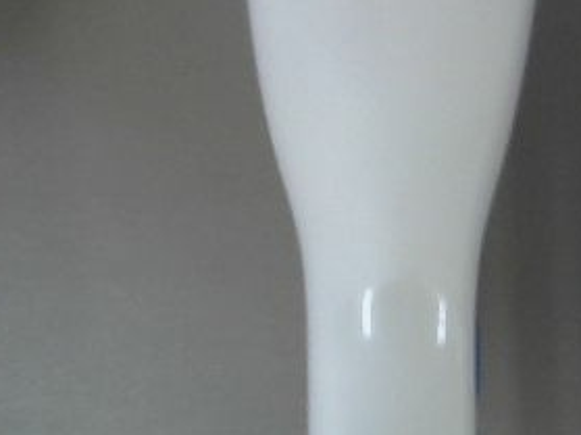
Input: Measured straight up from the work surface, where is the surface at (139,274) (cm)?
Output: 0.0 cm.
